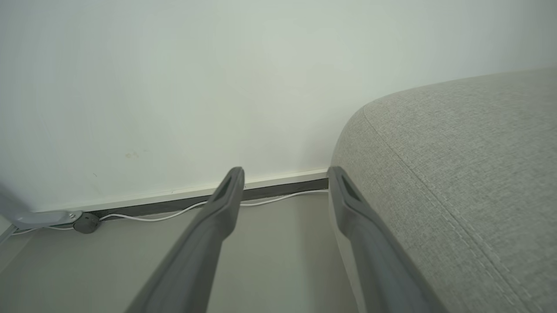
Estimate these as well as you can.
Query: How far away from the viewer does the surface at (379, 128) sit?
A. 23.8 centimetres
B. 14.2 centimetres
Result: A
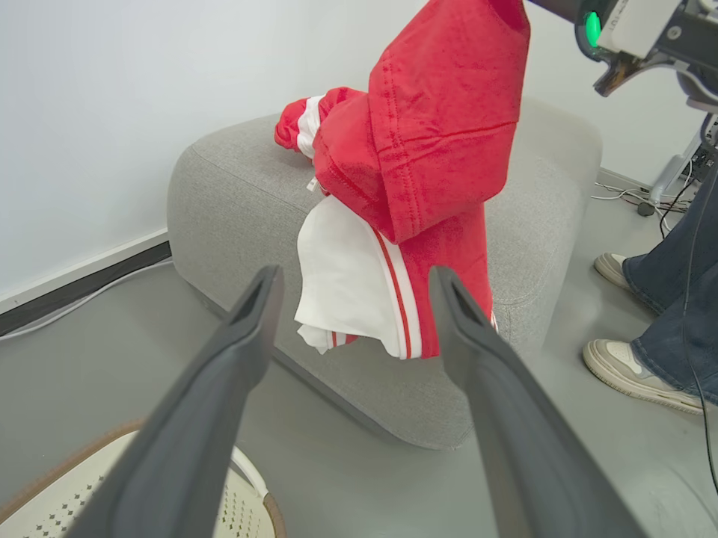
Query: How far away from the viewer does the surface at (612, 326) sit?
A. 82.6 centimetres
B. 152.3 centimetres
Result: A
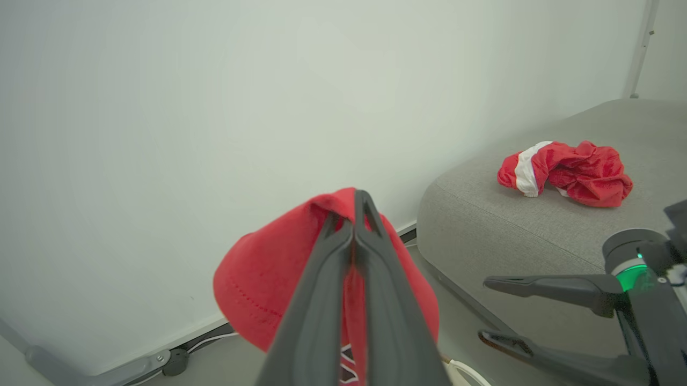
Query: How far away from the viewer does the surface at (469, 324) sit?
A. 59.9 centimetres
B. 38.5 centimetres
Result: A
